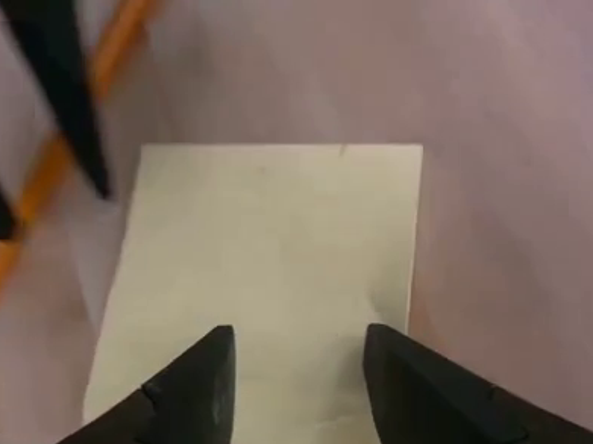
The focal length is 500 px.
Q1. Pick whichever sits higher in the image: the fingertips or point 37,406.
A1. The fingertips are higher in the image.

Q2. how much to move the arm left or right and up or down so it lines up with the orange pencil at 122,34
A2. Needs 5.2cm to the left and 7.0cm up to point at the orange pencil at 122,34.

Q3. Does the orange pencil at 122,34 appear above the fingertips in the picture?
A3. Yes.

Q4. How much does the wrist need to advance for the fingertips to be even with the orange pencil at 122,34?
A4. That'd be 6.6cm.

